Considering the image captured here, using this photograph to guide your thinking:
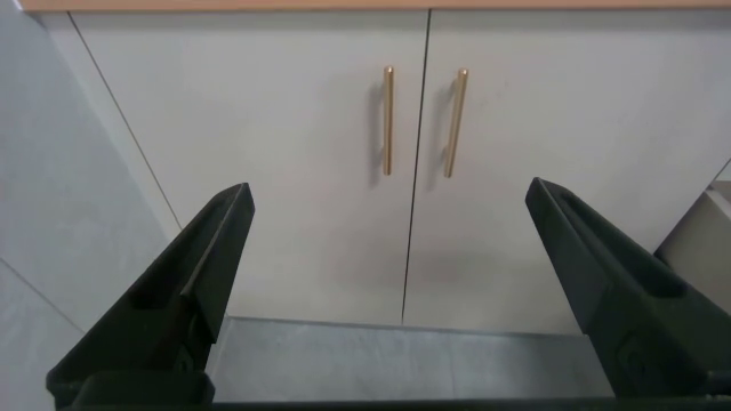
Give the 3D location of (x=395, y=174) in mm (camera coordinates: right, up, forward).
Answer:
(46, 57, 555)

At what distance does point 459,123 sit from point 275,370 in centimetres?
77.6

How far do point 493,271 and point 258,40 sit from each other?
558 mm

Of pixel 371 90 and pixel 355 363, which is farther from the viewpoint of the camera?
pixel 355 363

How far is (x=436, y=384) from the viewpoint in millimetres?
901

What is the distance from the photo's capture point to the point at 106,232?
1.819ft

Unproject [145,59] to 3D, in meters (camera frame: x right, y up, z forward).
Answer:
(-0.267, 0.186, 0.450)

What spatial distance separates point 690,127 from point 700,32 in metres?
0.13

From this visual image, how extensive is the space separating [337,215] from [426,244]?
169mm

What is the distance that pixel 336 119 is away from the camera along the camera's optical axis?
49.2 centimetres

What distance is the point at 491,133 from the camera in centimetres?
49.0

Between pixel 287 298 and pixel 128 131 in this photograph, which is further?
pixel 287 298

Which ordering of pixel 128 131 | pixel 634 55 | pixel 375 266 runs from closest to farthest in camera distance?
pixel 634 55
pixel 128 131
pixel 375 266

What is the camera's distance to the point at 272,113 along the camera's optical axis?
49.1 centimetres

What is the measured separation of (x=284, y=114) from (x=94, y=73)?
0.813 feet

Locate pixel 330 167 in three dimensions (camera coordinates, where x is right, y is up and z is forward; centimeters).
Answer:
(-5.0, 6.7, 55.2)

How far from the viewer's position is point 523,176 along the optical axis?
0.54m

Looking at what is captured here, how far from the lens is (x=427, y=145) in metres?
0.51

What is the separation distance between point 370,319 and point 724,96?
2.341 ft

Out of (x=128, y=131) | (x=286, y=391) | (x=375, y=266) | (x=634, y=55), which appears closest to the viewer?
(x=634, y=55)

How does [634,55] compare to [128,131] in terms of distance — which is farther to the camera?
[128,131]

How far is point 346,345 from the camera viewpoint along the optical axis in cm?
97.6

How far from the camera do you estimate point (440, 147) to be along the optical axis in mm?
515
